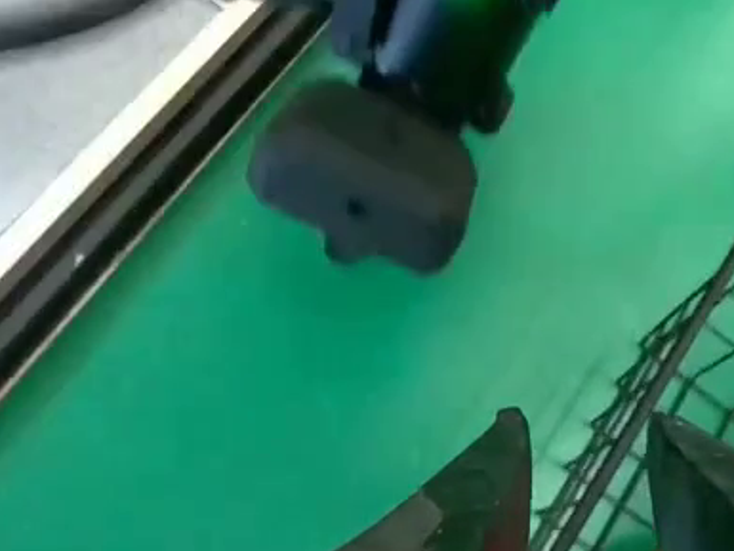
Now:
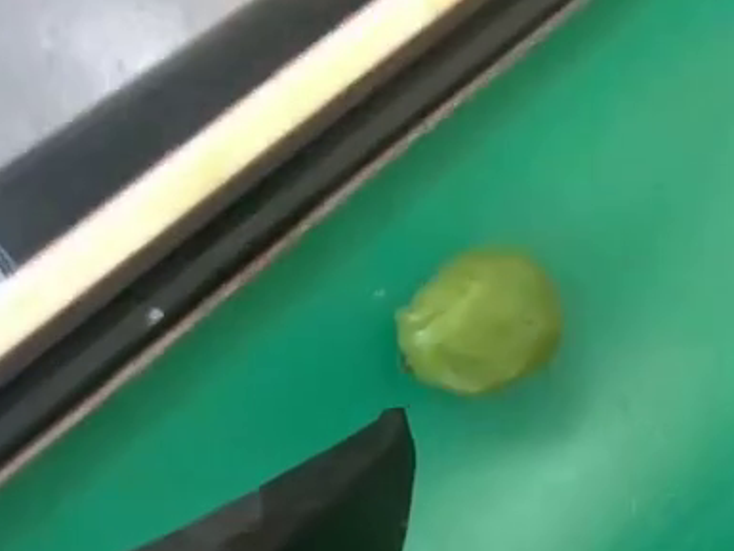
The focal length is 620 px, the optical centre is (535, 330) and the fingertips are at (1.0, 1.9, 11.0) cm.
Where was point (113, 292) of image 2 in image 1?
[55, 237]
